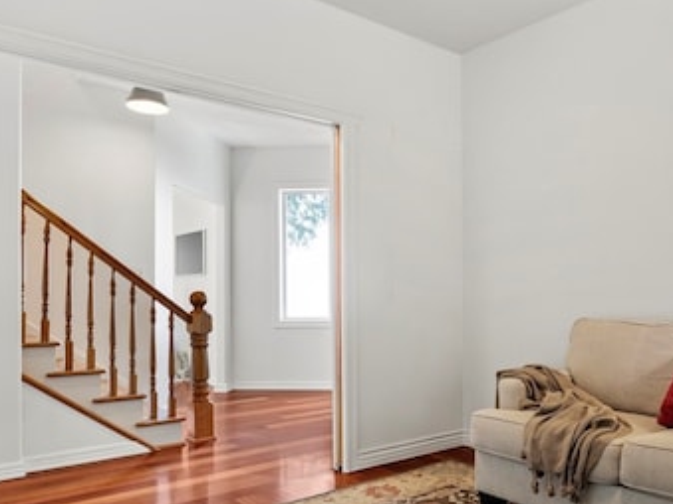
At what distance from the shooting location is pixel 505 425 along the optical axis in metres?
2.46

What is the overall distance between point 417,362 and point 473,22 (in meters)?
2.13

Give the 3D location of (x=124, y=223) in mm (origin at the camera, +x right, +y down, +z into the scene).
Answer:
(-1584, -204, 4967)

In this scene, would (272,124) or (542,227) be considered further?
(272,124)

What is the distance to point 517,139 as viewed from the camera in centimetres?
371

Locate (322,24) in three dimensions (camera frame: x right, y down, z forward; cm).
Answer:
(-5, -128, 356)

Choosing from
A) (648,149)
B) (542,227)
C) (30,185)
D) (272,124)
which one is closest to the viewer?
(648,149)

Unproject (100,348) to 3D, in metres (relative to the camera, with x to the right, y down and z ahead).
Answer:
(-1.75, 0.75, 4.88)

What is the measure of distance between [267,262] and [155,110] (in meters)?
2.59

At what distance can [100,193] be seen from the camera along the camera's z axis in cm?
489

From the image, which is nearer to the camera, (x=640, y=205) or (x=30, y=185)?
(x=640, y=205)

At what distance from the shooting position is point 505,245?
374 cm

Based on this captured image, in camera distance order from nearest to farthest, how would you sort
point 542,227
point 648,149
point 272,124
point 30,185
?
point 648,149 → point 542,227 → point 30,185 → point 272,124

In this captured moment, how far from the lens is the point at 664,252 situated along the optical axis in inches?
113

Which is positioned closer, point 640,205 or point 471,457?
point 640,205

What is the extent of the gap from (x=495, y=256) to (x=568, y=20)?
147cm

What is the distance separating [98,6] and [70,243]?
78.2 inches

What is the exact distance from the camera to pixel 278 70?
3.39 meters

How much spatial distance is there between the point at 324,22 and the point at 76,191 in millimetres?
2361

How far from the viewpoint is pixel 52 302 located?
4.76 m

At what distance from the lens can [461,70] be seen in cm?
415

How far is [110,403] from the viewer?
165 inches

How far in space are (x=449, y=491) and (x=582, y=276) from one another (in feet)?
4.58
